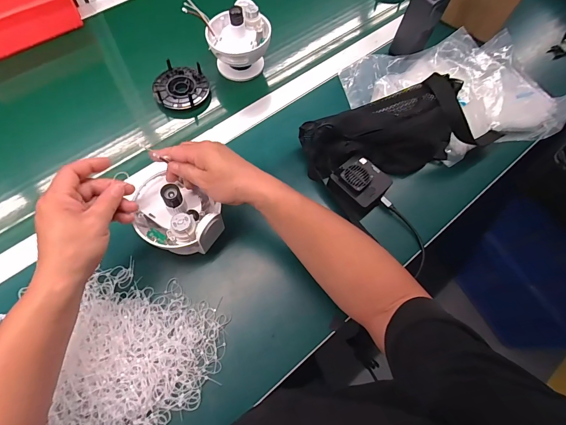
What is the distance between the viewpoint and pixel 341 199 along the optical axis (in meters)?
0.508

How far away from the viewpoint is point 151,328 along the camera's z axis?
16.17 inches

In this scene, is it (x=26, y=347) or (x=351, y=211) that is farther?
(x=351, y=211)

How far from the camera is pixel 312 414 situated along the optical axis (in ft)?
1.004

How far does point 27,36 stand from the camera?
58.7cm

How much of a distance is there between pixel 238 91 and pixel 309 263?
1.444 feet

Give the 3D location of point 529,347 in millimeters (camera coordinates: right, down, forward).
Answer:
(823, 450, 1105)

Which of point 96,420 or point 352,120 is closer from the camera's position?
point 96,420

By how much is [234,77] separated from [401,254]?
17.60 inches

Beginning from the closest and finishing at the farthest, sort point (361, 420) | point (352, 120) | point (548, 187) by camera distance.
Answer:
1. point (361, 420)
2. point (352, 120)
3. point (548, 187)

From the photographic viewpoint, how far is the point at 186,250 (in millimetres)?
467

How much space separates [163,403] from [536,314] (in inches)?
41.90

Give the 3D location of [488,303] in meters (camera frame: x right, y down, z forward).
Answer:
(0.694, 0.306, 1.111)

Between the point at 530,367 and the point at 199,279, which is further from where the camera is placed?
the point at 530,367

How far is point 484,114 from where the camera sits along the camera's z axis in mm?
562

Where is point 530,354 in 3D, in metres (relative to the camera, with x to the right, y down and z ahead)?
(0.886, 0.509, 1.183)

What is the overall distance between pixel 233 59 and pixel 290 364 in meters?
0.500

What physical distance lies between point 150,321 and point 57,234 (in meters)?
0.174

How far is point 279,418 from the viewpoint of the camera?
328 millimetres

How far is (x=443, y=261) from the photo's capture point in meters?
1.183

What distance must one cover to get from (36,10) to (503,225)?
1172 mm

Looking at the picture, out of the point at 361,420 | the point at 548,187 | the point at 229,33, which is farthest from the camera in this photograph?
the point at 548,187

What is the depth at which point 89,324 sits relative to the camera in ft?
1.288
